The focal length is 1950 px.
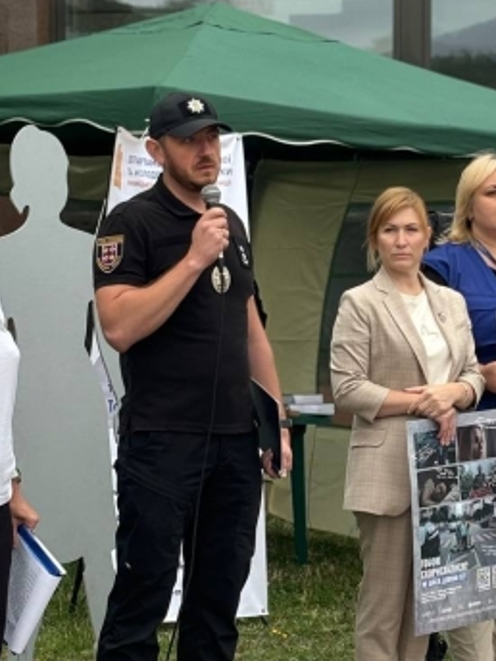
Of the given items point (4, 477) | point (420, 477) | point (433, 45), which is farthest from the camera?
point (433, 45)

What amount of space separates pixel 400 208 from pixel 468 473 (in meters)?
0.90

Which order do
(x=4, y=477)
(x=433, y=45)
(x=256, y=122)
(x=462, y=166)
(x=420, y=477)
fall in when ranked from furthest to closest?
1. (x=433, y=45)
2. (x=462, y=166)
3. (x=256, y=122)
4. (x=420, y=477)
5. (x=4, y=477)

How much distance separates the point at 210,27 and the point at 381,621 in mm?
4863

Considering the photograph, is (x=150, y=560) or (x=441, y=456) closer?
(x=150, y=560)

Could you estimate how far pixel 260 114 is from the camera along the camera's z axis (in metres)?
9.26

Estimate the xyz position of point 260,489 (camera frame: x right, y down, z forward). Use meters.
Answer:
(0.04, 0.46, 5.59)

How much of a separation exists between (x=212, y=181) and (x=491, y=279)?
1548 mm

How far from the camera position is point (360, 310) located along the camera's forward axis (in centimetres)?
624

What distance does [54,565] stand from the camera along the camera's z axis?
203 inches

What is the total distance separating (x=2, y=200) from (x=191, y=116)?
7.41m

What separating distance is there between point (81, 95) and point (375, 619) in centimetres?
401

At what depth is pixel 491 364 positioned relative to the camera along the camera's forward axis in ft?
21.6

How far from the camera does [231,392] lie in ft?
17.7

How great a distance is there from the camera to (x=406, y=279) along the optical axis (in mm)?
6302

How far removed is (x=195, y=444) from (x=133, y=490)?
0.70 feet

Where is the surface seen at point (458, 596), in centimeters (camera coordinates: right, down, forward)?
(68, 86, 630)

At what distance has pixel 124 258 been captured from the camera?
5280mm

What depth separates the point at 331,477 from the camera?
11.6 metres

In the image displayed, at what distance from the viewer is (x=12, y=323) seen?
6.47 metres

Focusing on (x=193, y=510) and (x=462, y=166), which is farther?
(x=462, y=166)

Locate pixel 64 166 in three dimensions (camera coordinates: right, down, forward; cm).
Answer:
(-62, -55, 662)
